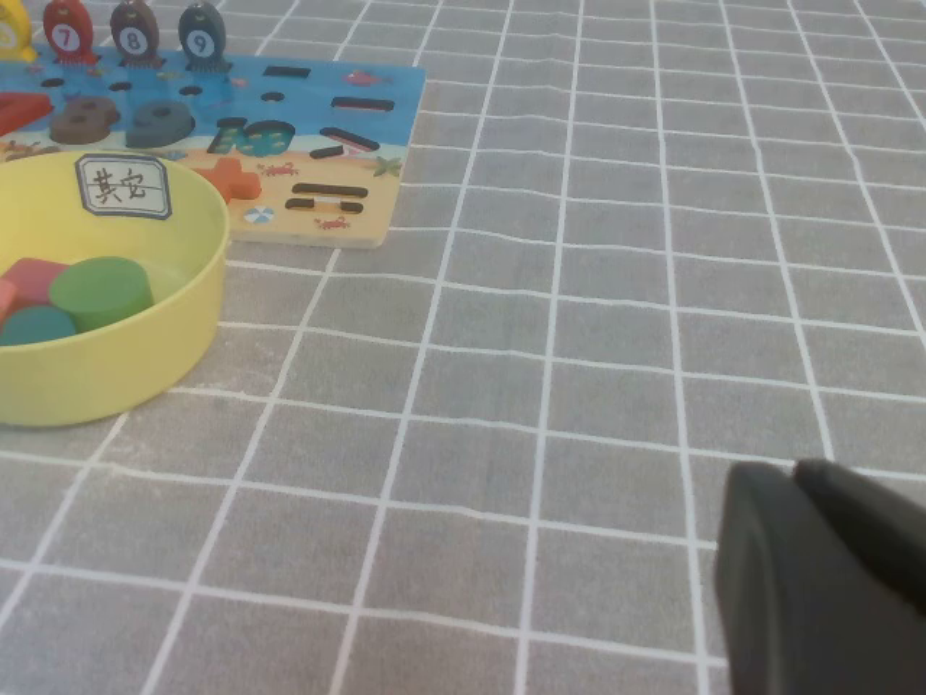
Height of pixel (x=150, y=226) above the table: 21 mm
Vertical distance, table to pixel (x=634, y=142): 0 mm
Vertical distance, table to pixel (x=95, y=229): 17 mm
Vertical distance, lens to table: 218 mm
